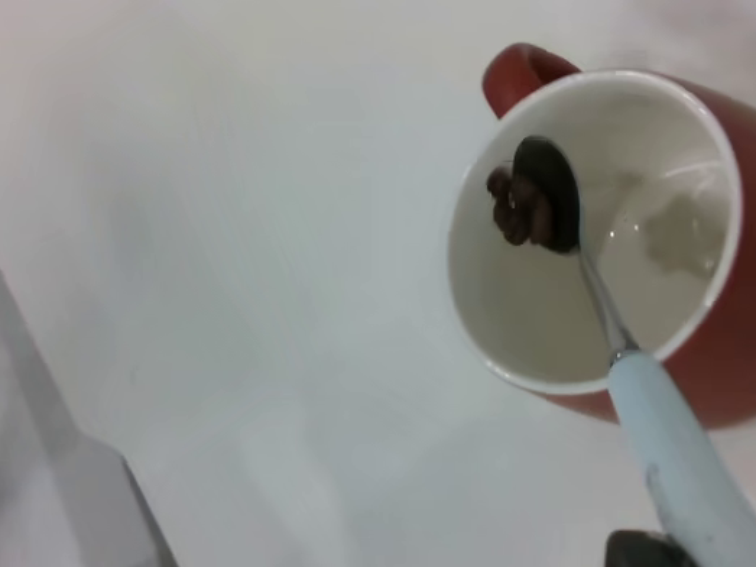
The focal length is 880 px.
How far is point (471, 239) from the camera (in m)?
0.238
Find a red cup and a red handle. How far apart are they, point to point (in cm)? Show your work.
Red cup: pixel (755, 347), depth ~ 21.0 cm
Red handle: pixel (523, 68), depth ~ 25.0 cm
Difference in the image plane ~ 9.2 cm
Depth difference = 25.0 - 21.0 = 4.0 cm
Total distance = sqrt(difference in the image plane**2 + depth difference**2) = sqrt(9.2**2 + 4.0**2) = 10.0 cm
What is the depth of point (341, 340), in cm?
38.4
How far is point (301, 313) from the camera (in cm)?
40.3
